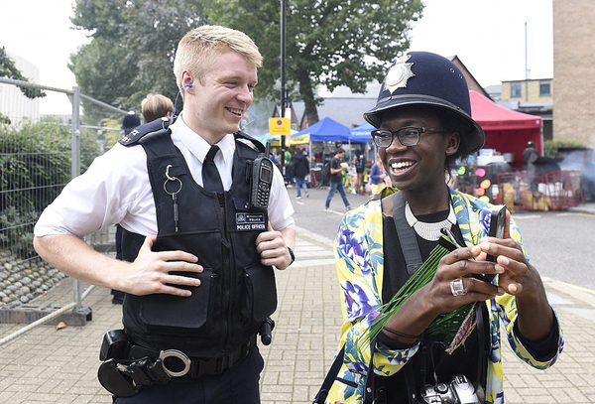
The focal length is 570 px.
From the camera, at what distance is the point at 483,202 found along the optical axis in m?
1.99

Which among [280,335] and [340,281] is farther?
[280,335]

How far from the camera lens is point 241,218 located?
2078mm

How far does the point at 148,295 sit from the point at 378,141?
947 millimetres

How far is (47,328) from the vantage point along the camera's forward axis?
553cm

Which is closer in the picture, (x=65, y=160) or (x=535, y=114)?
(x=65, y=160)

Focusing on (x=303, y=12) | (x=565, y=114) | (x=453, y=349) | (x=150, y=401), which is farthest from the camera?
(x=303, y=12)

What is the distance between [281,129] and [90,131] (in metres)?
9.67

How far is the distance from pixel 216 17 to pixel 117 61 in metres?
20.8

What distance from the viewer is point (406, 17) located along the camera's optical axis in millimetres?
30797

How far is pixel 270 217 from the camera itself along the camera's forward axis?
250cm

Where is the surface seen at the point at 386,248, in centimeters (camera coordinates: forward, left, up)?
(182, -29, -15)

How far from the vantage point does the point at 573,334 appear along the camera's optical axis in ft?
17.8

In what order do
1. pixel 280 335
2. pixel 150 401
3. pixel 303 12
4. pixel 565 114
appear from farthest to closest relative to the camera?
1. pixel 303 12
2. pixel 565 114
3. pixel 280 335
4. pixel 150 401

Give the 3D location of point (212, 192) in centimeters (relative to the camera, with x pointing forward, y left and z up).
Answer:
(204, 31, 4)

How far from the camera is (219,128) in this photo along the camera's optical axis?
2.12m

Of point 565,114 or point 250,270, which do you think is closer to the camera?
point 250,270

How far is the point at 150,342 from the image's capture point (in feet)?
6.59

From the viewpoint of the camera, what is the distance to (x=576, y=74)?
24.0 m

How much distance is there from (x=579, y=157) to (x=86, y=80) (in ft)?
140

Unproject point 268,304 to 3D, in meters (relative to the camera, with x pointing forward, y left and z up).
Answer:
(2.15, 0.11, -0.39)

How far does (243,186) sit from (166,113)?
3.86 meters

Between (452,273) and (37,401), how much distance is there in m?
3.47
